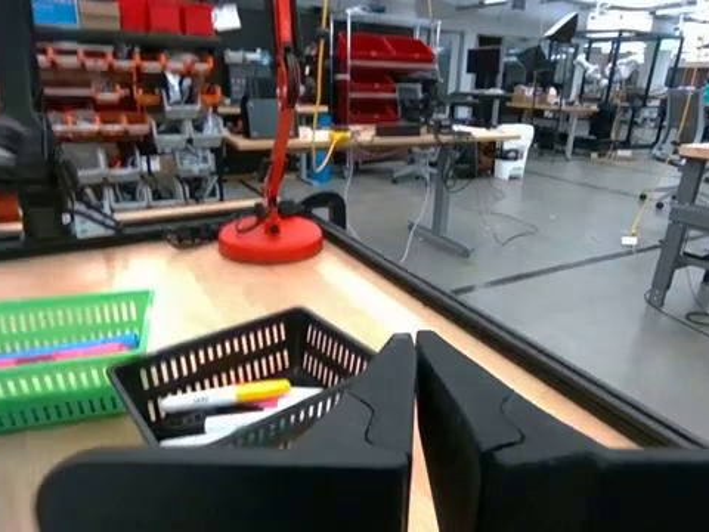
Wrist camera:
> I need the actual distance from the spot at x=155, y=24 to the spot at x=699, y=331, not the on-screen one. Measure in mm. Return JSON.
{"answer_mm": 2733}
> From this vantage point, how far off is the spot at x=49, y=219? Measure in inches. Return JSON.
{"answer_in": 25.1}
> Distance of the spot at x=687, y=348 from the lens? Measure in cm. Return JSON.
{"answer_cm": 198.4}
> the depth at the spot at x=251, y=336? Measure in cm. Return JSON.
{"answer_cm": 38.9}
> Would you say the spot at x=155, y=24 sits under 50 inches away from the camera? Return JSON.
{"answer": false}
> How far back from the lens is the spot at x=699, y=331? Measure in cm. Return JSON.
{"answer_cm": 211.6}
